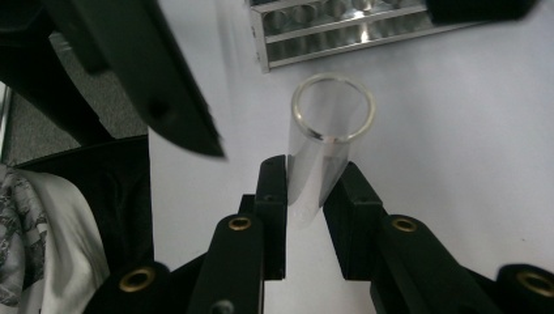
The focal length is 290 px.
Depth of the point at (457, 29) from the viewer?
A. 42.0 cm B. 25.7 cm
B
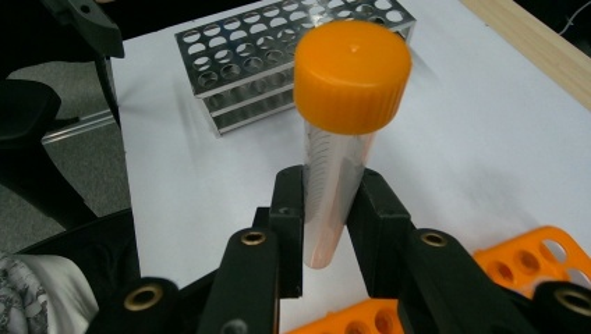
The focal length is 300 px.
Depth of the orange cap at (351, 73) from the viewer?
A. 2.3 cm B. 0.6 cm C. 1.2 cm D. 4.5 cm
D
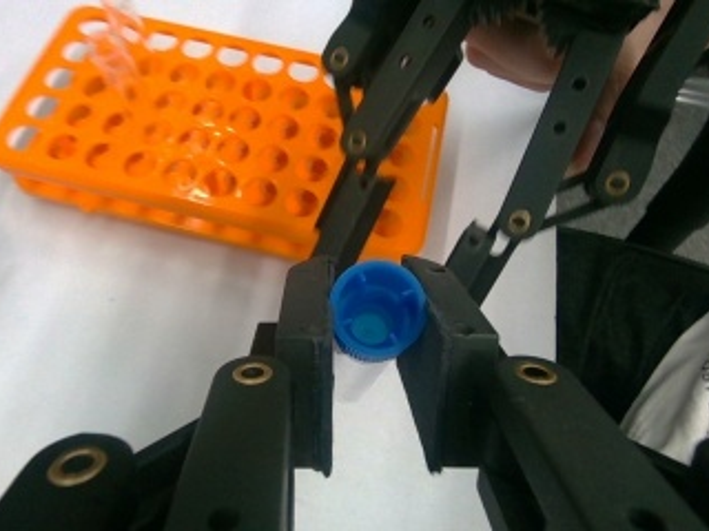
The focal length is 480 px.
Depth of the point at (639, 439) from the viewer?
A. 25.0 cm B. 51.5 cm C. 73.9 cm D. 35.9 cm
D
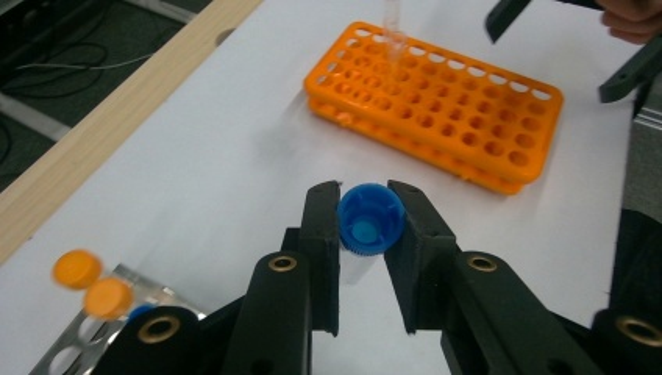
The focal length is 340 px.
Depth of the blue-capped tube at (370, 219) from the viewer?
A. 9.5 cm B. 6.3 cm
A
